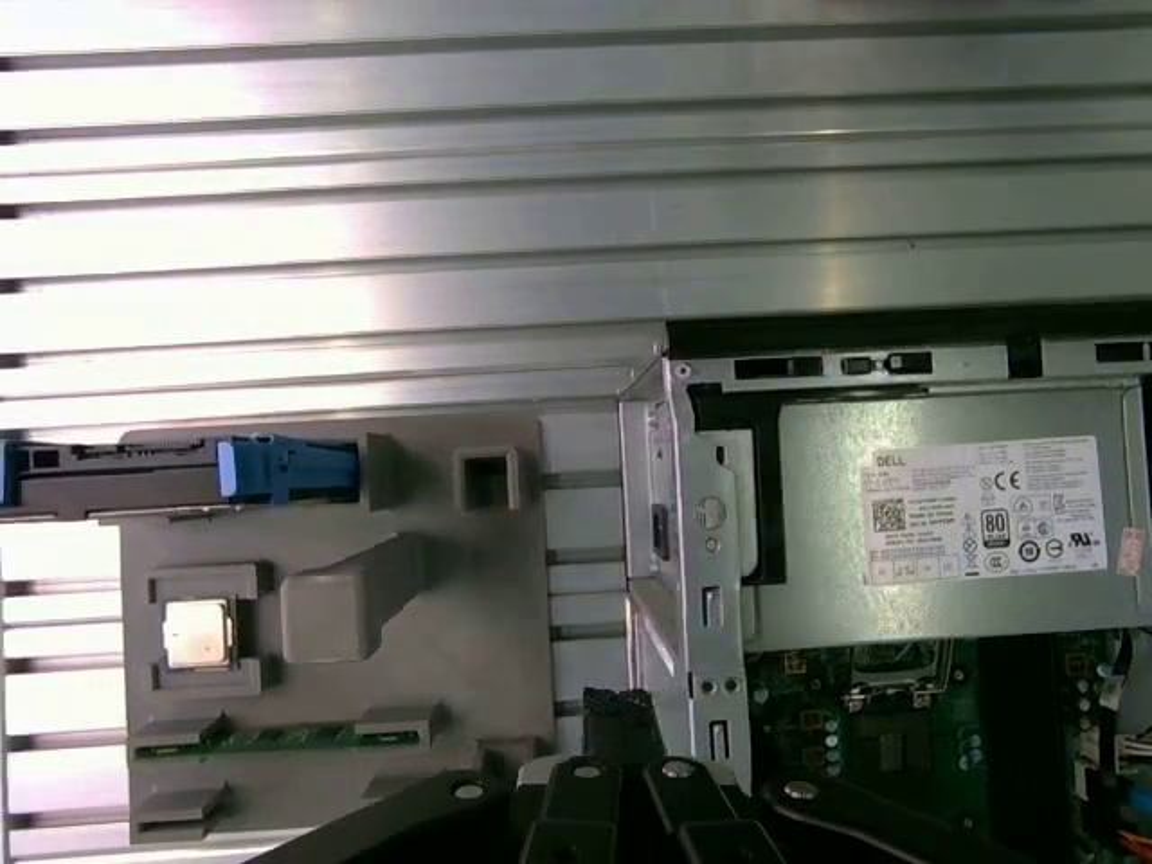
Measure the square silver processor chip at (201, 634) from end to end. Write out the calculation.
Actual size ≈ 3.4 cm
Endpoints: (162, 634), (233, 634)
Size in pixels = 233 - 162 = 71 px
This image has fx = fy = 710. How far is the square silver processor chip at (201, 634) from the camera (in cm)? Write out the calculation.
Distance from the camera = focal length · actual size / size in pixels = 710 · 3.4 / 71 = 34.0 cm
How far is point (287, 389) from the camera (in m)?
0.37
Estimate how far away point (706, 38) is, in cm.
38.4
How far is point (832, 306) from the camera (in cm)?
38.3
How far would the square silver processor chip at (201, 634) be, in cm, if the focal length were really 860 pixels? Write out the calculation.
Distance from the camera = focal length · actual size / size in pixels = 860 · 3.4 / 71 = 41.2 cm
